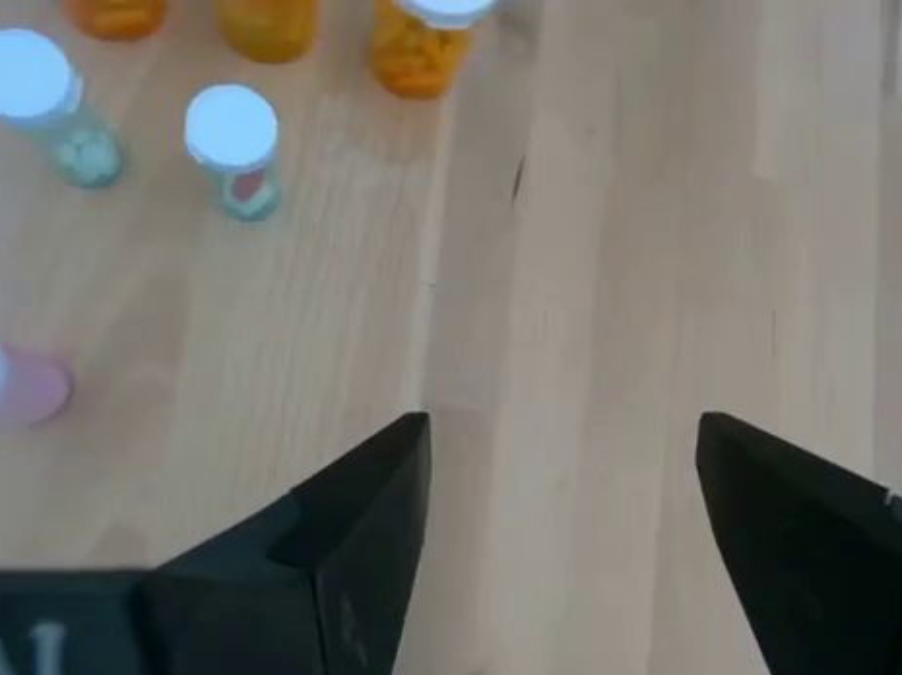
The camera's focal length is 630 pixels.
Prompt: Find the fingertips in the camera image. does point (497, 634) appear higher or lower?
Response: lower

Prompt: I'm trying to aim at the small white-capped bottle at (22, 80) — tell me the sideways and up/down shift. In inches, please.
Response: left by 5.8 inches; up by 2.5 inches

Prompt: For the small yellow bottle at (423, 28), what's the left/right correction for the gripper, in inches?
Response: left by 1.5 inches

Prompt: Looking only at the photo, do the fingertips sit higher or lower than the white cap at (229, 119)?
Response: lower

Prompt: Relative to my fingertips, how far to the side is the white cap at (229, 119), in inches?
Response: left by 3.7 inches

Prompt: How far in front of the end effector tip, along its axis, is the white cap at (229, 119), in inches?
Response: 4.3 inches

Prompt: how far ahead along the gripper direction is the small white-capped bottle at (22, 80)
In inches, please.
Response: 3.8 inches

